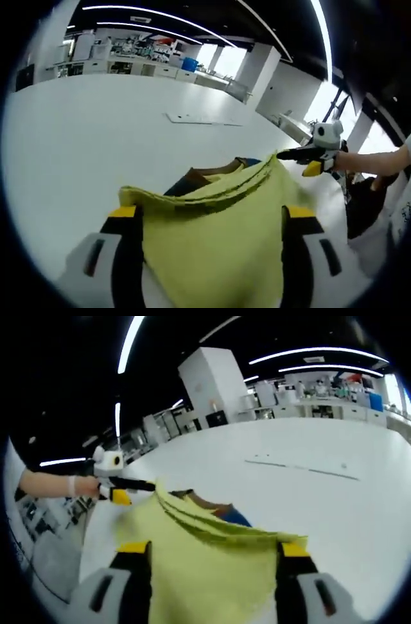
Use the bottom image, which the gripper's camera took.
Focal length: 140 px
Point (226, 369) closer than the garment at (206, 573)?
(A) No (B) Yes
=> A
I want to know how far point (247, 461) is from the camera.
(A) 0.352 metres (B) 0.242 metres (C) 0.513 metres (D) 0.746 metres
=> A
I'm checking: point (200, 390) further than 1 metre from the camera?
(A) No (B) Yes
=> B
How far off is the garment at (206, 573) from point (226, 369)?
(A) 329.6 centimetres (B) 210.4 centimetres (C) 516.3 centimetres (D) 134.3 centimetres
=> A
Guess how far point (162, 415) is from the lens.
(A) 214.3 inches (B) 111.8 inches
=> A
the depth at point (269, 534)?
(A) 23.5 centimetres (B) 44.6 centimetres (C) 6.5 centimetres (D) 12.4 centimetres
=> D
